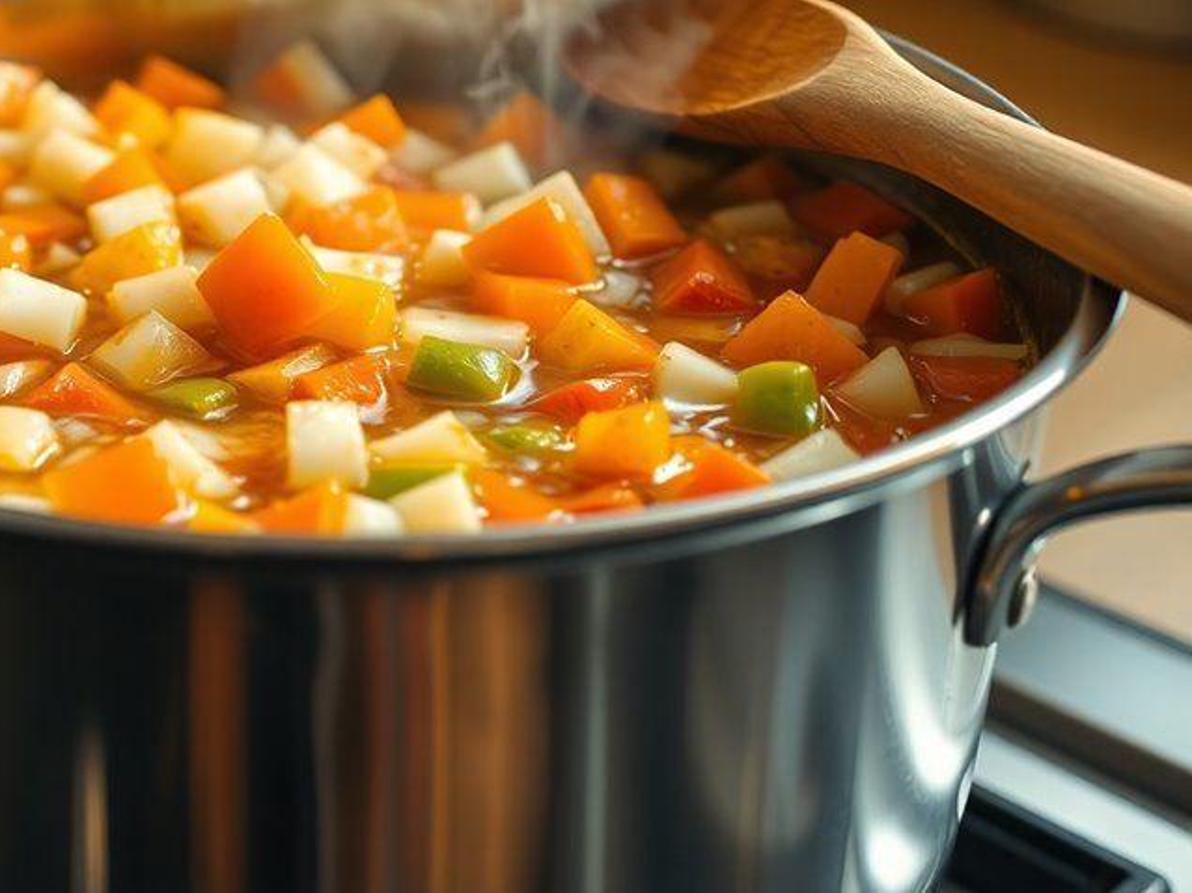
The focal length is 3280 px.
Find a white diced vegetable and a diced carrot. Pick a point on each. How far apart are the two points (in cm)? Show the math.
White diced vegetable: at (463, 329), depth ≈ 60.4 cm
Diced carrot: at (265, 288), depth ≈ 59.0 cm
Gap across the image ≈ 3.7 cm
Depth gap = 60.4 - 59.0 = 1.4 cm
Total distance = √(gap across the image² + depth gap²) = √(3.7² + 1.4²) = 4.0 cm
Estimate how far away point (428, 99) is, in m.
0.719
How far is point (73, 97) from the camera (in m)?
0.713
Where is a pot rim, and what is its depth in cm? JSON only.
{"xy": [318, 552], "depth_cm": 44.5}
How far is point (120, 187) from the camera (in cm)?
66.2
